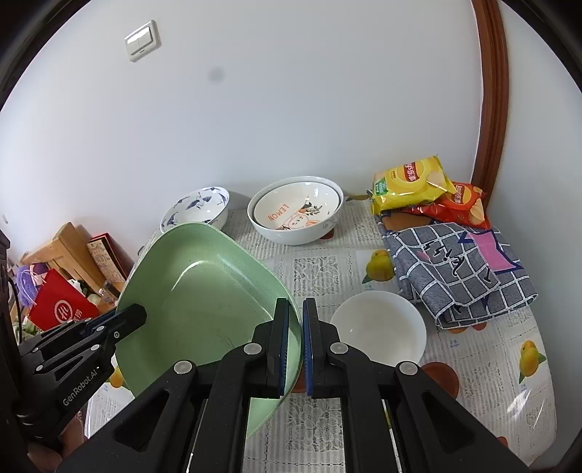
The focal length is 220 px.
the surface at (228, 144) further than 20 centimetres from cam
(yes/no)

Yes.

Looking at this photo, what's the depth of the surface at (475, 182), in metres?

Depth: 0.472 metres.

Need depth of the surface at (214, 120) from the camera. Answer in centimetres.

About 42.7 centimetres.

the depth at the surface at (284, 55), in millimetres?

Approximately 331 millimetres.

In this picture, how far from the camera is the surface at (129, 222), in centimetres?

Approximately 61.4 centimetres.

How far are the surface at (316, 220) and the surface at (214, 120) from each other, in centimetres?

I'd say 32.9 centimetres.

